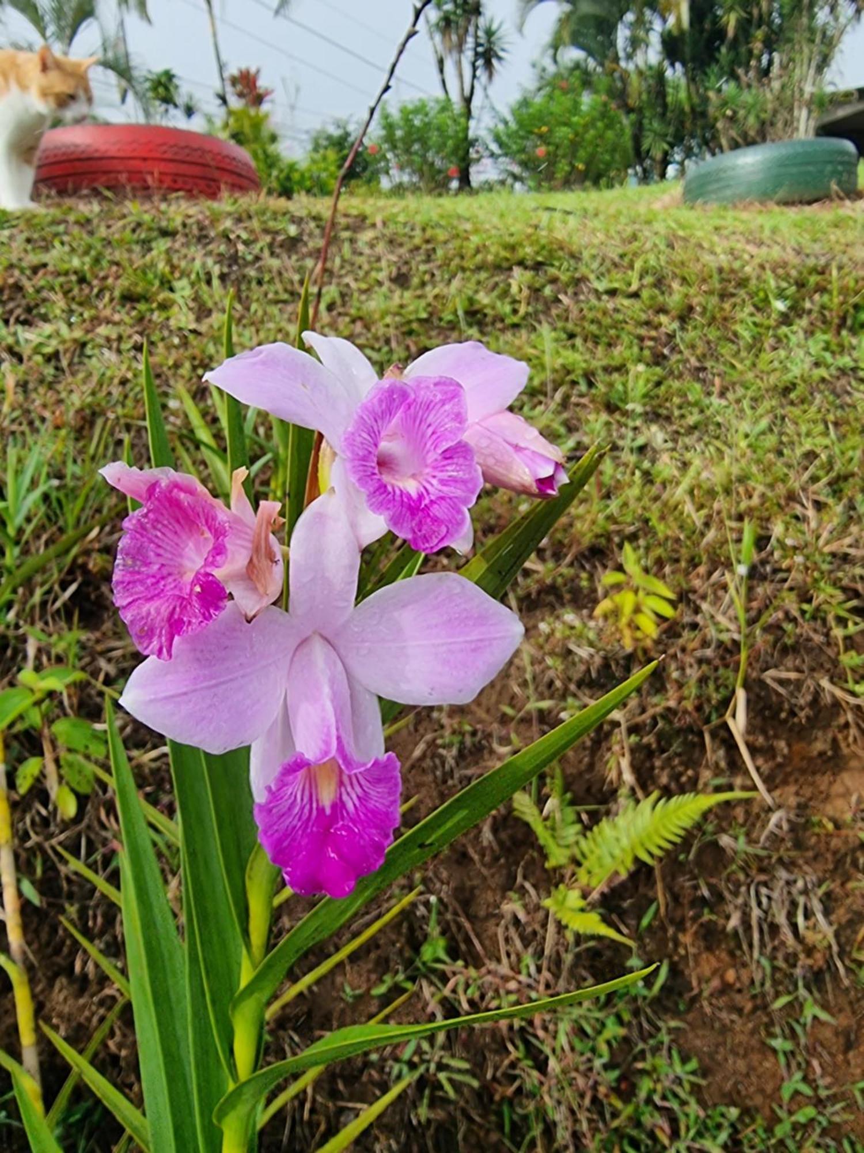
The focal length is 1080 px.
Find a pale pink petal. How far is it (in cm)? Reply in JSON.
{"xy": [428, 640], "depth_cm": 28.6}
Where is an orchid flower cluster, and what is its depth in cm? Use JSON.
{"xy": [322, 627], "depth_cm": 28.9}
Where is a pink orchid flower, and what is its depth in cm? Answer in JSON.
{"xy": [325, 693], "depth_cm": 28.0}
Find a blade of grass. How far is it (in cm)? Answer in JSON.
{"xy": [395, 1034], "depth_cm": 30.5}
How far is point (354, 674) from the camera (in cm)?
29.3
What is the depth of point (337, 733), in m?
0.276
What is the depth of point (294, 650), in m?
0.289
